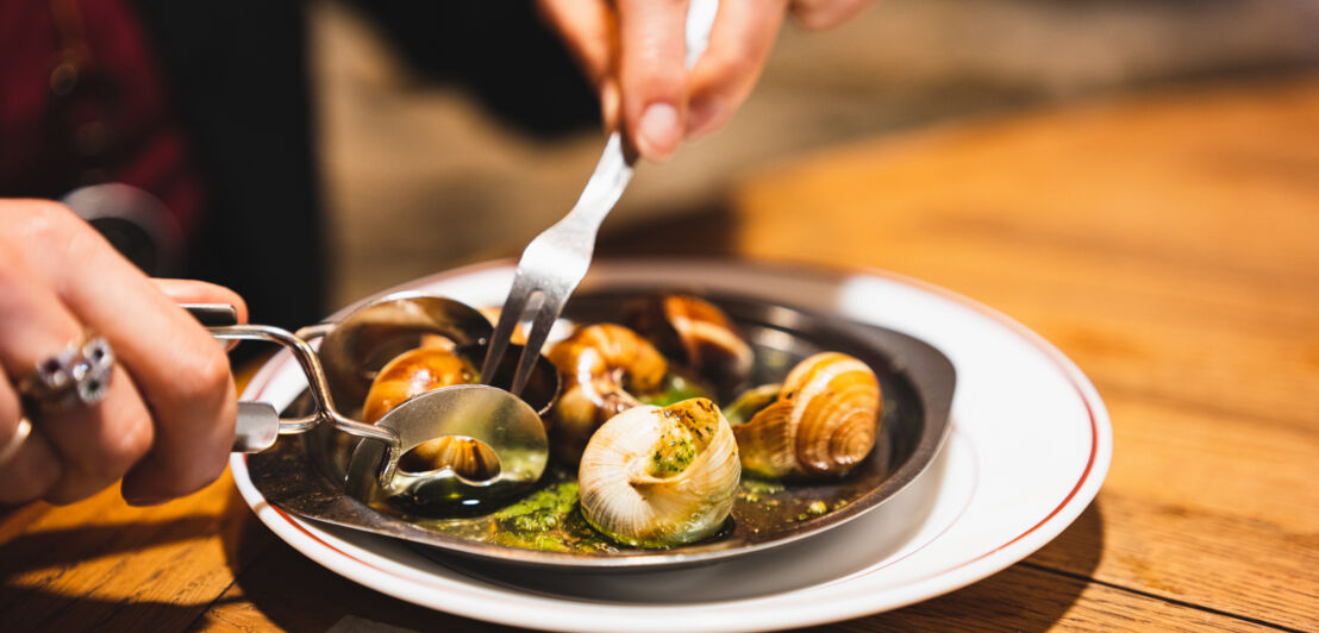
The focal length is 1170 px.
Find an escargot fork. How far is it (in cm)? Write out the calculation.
Position in the image: (556, 267)
Edge pixels: (487, 382), (622, 140)
Apparent span = √((622 - 487)² + (382 - 140)²) = 277 px
True span ≈ 7.0 cm
Depth = focal length · true span / apparent span = 1170 · 7.0 / 277 = 29.6 cm
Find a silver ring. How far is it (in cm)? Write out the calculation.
Position in the image: (69, 377)
Edge pixels: (24, 405), (112, 351)
Apparent span = √((112 - 24)² + (405 - 351)²) = 103 px
True span ≈ 1.9 cm
Depth = focal length · true span / apparent span = 1170 · 1.9 / 103 = 21.6 cm
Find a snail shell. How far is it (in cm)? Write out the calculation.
Position in the image: (660, 474)
Edge pixels: (582, 509), (735, 440)
Apparent span = √((735 - 582)² + (509 - 440)²) = 168 px
True span ≈ 3.7 cm
Depth = focal length · true span / apparent span = 1170 · 3.7 / 168 = 25.8 cm
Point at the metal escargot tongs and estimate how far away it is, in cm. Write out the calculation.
Position in the image: (405, 418)
Edge pixels: (186, 307), (545, 461)
Apparent span = √((545 - 186)² + (461 - 307)²) = 391 px
True span ≈ 8.9 cm
Depth = focal length · true span / apparent span = 1170 · 8.9 / 391 = 26.6 cm
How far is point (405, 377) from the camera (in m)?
0.273
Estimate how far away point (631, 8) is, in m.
0.327
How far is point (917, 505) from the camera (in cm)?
28.4
